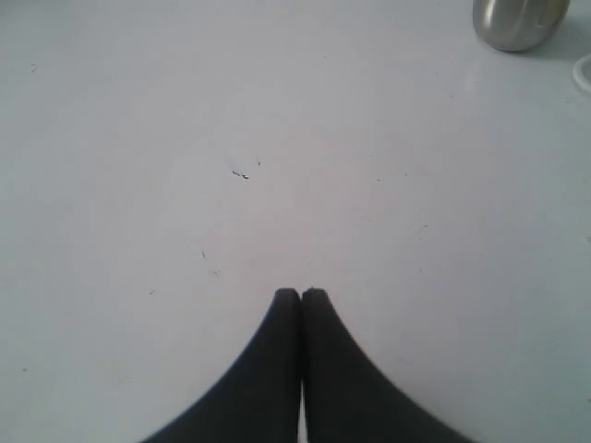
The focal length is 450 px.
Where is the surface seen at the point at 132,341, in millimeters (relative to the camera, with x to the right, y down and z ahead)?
(-83, 73, 236)

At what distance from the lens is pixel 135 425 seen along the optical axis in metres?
0.21

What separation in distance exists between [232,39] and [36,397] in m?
0.34

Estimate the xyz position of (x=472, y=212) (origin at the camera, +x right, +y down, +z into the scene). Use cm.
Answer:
(11.1, 0.7, 28.4)

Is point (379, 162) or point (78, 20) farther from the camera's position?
point (78, 20)

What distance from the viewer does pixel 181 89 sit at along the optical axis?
0.39m

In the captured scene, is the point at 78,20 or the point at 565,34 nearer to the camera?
the point at 565,34

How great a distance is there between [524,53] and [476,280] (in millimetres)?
246

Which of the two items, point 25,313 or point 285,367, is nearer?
point 285,367

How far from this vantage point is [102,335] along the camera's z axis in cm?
23.9

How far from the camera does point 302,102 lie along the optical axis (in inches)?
14.56

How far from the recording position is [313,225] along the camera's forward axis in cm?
28.3

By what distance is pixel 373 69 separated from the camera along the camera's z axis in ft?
1.29

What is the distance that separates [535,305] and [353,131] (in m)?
0.17

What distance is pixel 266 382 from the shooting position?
0.244ft

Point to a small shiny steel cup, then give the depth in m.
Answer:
[520, 21], 0.359 m

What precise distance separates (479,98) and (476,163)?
0.07 meters

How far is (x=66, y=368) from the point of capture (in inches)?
8.97
